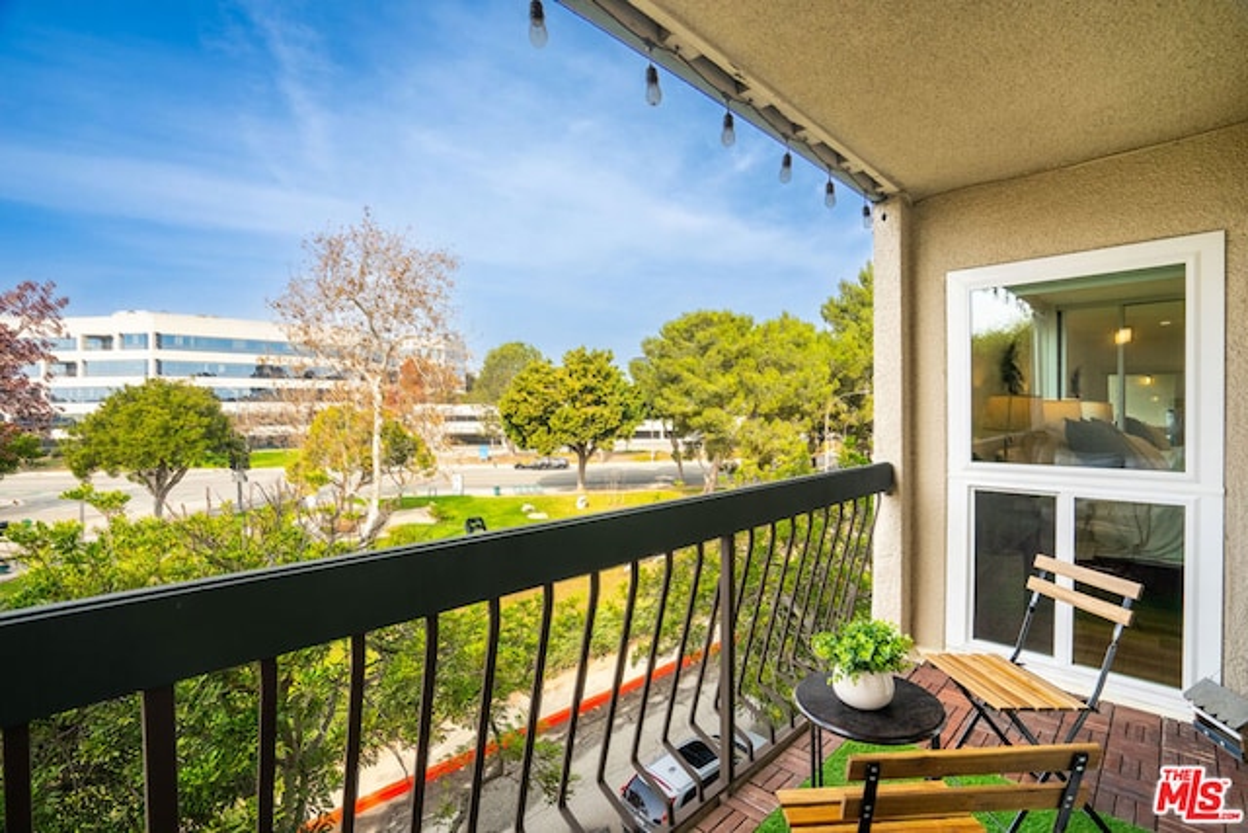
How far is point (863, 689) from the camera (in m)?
1.774
